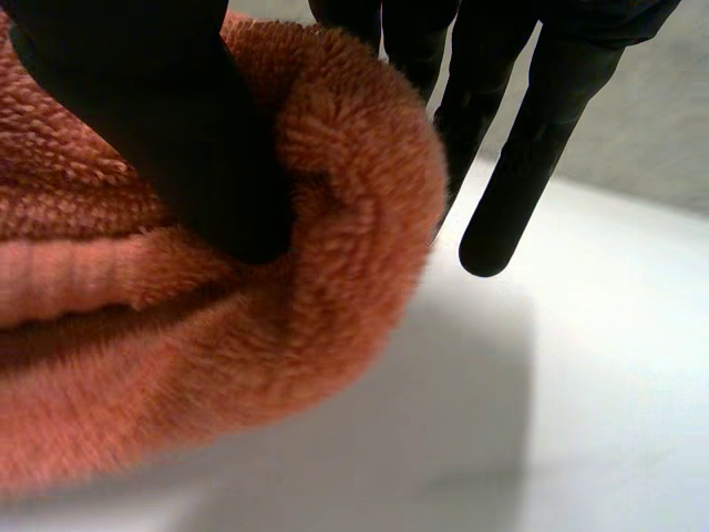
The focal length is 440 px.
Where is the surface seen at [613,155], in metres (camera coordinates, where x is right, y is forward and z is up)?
(0.313, 0.516, 0.127)

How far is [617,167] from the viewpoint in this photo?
1.698 feet

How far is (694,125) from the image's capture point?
474mm

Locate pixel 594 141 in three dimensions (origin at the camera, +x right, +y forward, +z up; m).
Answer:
(0.291, 0.518, 0.145)

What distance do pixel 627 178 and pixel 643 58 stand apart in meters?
0.132

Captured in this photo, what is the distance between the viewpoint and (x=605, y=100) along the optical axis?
1.637 feet

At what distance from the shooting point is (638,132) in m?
0.497

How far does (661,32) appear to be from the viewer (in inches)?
18.05

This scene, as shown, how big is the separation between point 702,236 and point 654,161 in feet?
0.341

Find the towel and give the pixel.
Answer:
(223, 334)

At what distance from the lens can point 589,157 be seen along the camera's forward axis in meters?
0.526

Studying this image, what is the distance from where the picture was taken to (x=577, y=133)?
52.2 cm

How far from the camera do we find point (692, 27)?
447 millimetres

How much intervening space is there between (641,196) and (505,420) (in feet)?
1.293

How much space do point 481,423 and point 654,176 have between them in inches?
16.47
